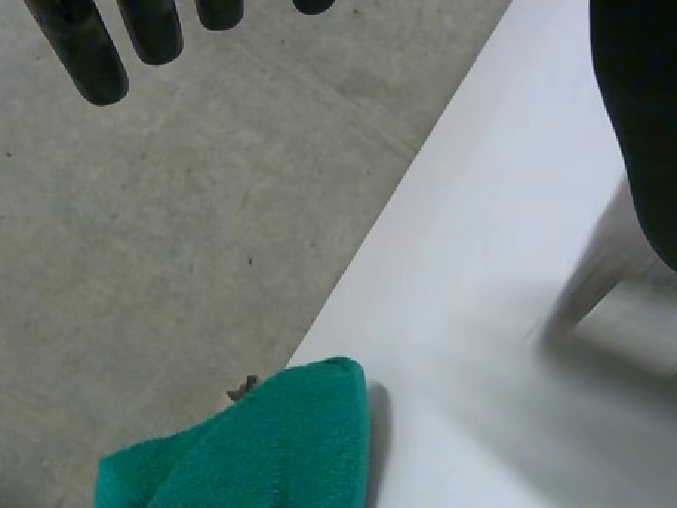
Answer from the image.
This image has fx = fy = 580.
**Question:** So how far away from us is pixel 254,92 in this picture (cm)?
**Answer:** Roughly 64.2 cm.

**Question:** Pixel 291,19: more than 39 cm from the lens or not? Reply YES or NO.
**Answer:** YES

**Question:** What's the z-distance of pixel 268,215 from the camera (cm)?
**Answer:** It's roughly 65.8 cm from the lens.

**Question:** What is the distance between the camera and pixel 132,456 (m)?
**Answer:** Maybe 0.370 m.

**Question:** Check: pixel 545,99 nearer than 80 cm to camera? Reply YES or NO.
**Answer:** YES

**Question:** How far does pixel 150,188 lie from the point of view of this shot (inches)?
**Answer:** Looks like 24.6 in.

